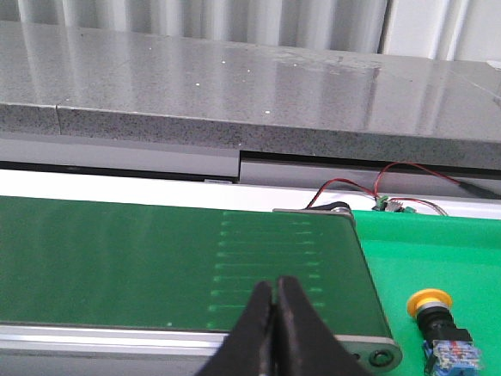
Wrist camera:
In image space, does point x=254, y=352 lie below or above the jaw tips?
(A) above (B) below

B

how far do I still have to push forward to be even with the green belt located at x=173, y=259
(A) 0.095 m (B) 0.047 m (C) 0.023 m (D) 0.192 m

D

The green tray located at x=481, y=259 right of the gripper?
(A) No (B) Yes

B

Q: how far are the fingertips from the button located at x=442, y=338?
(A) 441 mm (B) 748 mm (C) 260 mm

C

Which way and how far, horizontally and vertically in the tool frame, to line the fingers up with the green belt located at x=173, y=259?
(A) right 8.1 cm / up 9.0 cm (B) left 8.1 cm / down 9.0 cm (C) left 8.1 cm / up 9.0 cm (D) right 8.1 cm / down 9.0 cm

B

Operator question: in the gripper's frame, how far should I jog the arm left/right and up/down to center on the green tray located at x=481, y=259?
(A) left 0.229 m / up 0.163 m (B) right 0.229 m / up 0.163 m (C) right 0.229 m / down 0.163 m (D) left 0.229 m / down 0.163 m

C

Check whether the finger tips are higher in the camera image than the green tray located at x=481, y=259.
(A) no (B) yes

A

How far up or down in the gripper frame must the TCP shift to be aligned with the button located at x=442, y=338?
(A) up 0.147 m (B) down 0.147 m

B

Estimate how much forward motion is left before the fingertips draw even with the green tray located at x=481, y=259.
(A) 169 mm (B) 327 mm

B

